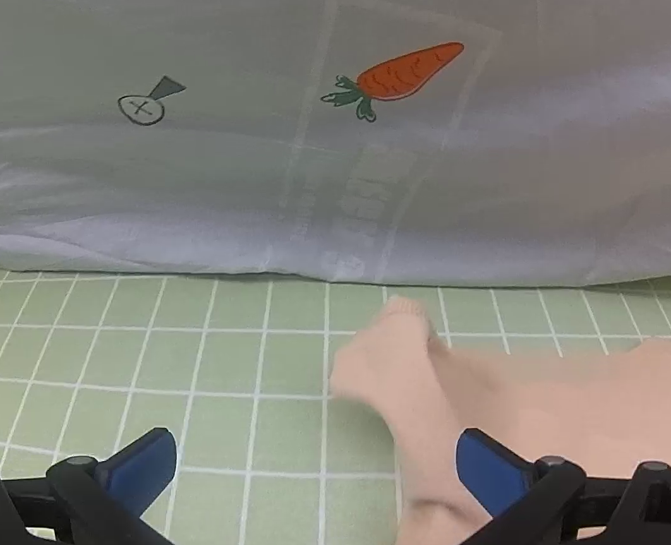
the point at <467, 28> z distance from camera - 0.193 m
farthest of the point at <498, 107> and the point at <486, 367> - the point at <486, 367>
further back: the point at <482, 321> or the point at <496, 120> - the point at <482, 321>
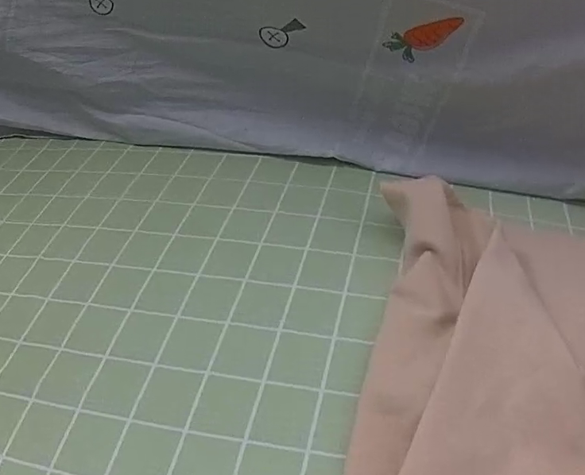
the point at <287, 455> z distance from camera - 0.328 m
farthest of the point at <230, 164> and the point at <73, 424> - the point at <230, 164>
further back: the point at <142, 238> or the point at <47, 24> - the point at <47, 24>
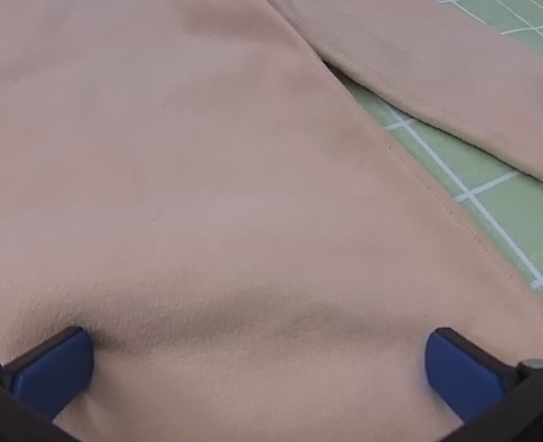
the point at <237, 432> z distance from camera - 0.134 m
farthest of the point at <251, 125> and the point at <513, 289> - the point at <251, 125>
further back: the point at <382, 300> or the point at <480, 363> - the point at <382, 300>
